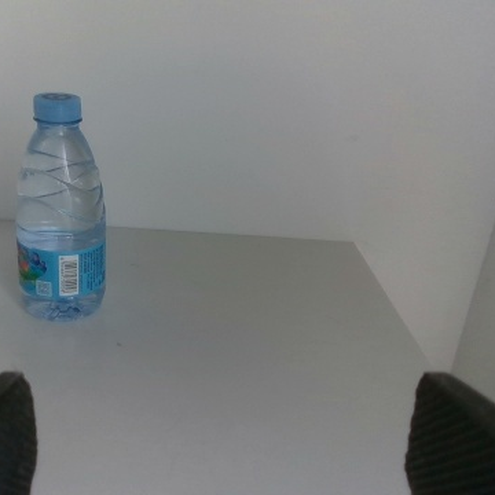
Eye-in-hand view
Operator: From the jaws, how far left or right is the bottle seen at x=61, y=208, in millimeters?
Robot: Probably 106 mm to the left.
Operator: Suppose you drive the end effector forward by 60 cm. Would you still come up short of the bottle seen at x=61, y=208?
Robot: no
